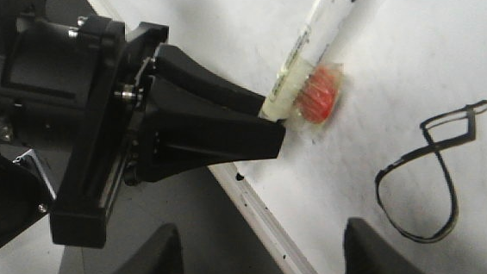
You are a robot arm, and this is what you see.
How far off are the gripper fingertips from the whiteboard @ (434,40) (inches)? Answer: 4.8
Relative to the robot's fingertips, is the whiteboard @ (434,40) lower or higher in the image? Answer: higher
